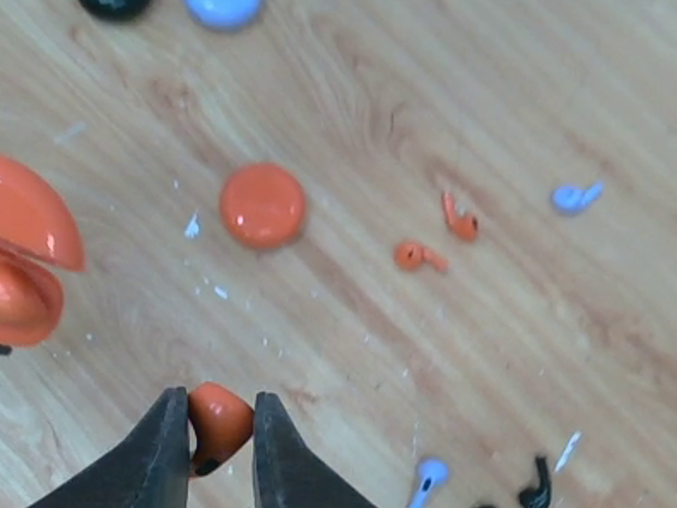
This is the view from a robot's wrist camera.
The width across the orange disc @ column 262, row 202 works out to 1.9 in.
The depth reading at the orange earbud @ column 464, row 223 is 15.4 in.
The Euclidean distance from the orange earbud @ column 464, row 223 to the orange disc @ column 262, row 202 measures 4.7 in.
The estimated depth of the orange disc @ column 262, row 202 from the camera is 14.8 in.
